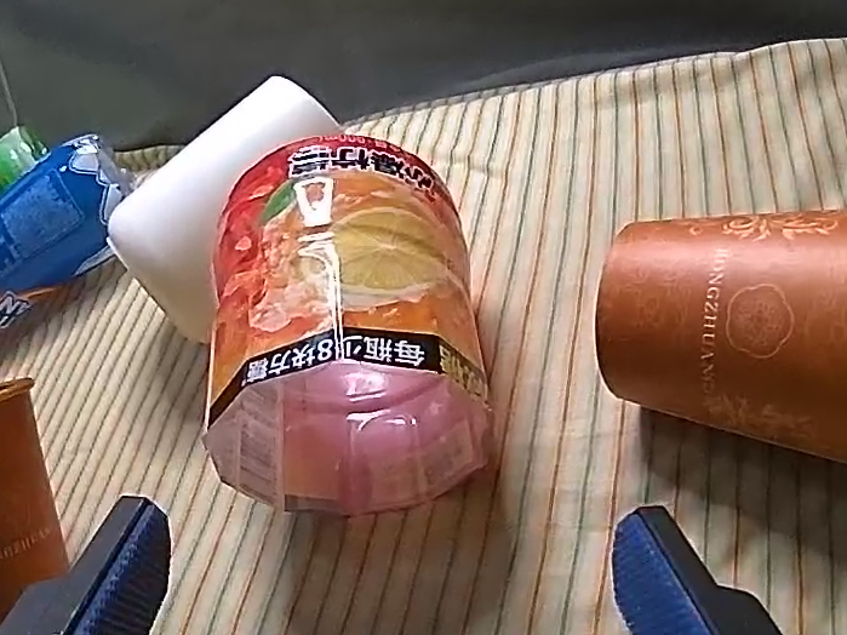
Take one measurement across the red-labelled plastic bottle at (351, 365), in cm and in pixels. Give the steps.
True span ≈ 11.7 cm
Opposite edges: (347, 515), (359, 135)
Apparent span = √((359 - 347)² + (515 - 135)²) = 380 px
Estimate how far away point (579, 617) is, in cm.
18.5
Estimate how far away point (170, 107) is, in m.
0.483
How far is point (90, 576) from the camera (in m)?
0.091
